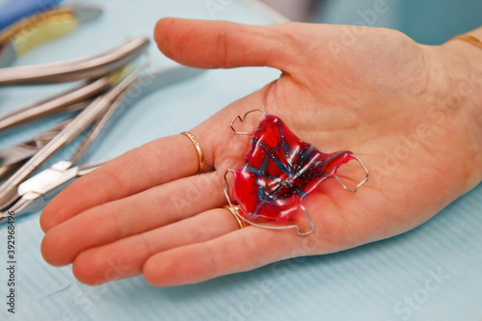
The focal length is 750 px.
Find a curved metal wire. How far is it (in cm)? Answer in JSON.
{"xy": [262, 226], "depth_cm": 28.4}
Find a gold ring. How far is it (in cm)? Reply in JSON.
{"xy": [198, 150], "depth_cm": 30.8}
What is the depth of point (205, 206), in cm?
29.7
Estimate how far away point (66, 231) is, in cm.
26.6
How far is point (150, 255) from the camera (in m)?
0.27
